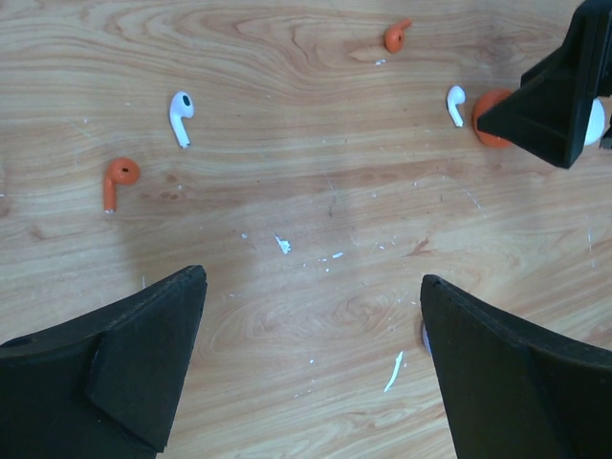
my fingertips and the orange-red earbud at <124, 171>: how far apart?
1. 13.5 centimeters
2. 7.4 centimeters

1

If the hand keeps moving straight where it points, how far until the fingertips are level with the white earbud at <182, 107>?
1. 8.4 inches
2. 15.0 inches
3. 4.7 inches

3

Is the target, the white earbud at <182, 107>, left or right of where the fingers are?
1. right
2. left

2

